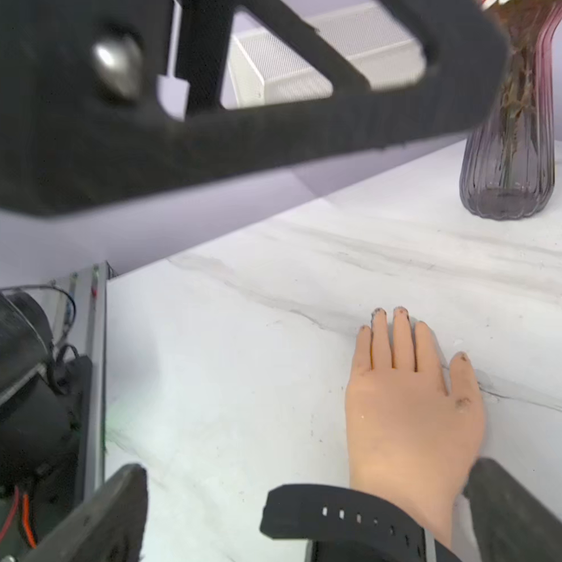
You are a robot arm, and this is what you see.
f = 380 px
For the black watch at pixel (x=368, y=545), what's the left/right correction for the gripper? Right 0.9 in
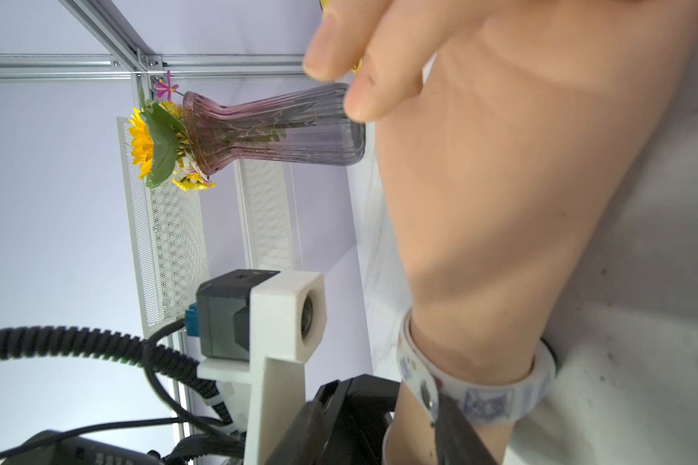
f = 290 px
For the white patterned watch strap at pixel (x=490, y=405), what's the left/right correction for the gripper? Right 1.4 in
